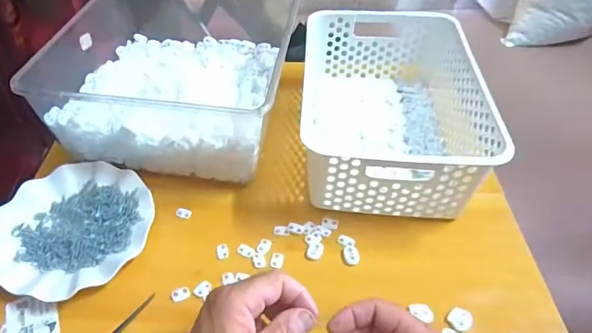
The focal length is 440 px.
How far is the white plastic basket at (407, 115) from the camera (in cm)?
58.0
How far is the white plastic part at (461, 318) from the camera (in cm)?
42.5
